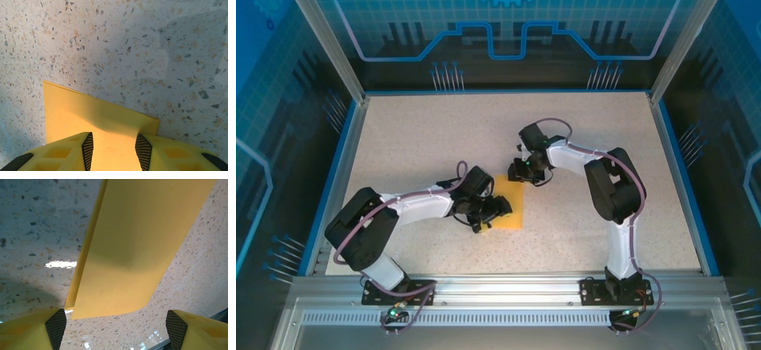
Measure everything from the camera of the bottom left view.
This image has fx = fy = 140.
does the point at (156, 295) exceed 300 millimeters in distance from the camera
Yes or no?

No

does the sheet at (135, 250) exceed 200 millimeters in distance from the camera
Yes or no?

No

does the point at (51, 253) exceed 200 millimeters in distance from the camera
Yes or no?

No

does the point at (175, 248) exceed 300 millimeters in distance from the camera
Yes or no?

No

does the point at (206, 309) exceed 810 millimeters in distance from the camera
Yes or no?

No

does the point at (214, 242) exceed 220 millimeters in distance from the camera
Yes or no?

No

